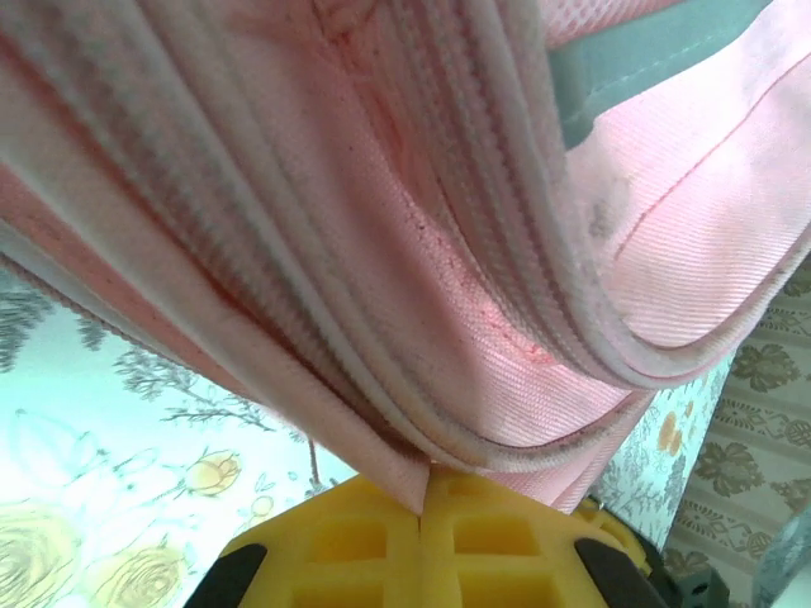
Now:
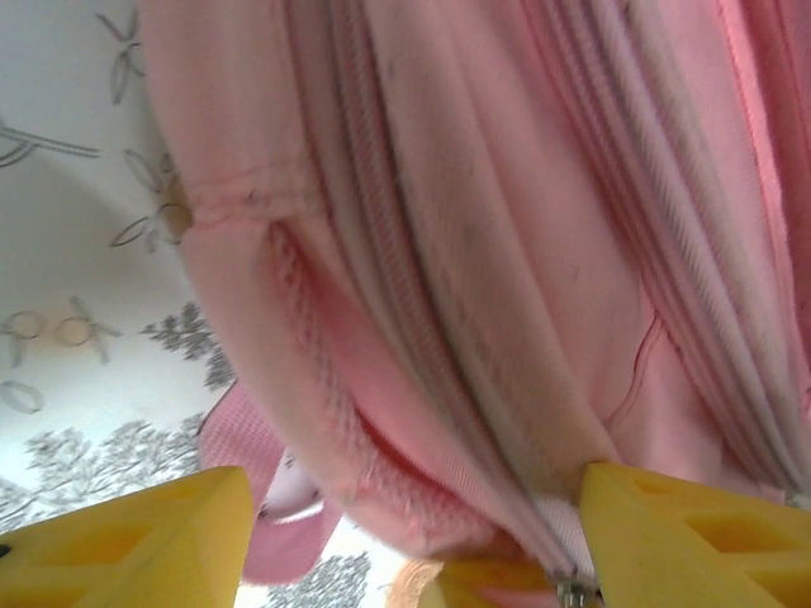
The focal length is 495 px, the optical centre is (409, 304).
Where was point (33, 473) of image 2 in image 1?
out of view
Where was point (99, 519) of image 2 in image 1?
on the gripper
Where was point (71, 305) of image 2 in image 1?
out of view
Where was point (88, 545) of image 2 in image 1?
on the gripper
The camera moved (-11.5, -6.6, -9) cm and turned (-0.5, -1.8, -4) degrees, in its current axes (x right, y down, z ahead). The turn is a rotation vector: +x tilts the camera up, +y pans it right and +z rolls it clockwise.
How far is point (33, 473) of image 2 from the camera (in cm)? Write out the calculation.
Match in image 1: out of view, so can't triangulate
Depth by eye: about 11.5 cm
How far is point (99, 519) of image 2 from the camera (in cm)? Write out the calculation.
Match in image 1: it moves with the camera, so can't triangulate
Depth by eye: about 7.0 cm
